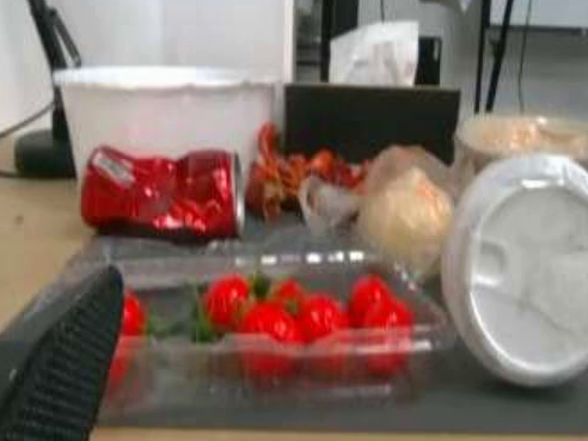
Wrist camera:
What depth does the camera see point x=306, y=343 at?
248 mm.
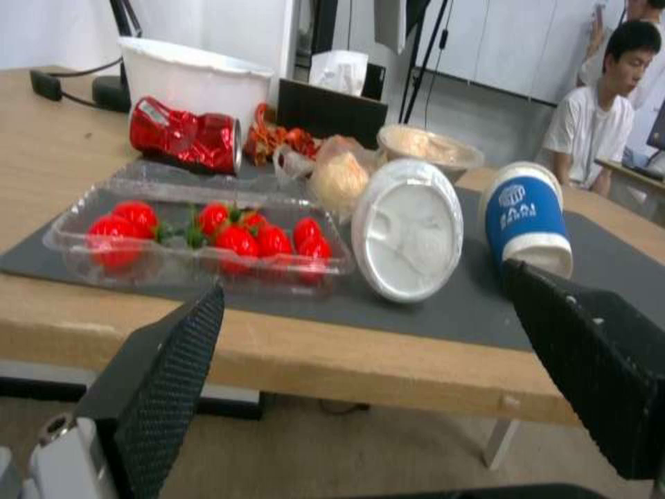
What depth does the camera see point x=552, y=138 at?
1851 mm.
